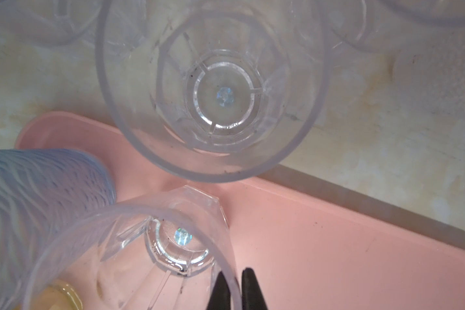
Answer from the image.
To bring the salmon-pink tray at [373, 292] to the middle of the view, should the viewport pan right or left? Right
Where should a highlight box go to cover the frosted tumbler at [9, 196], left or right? Left
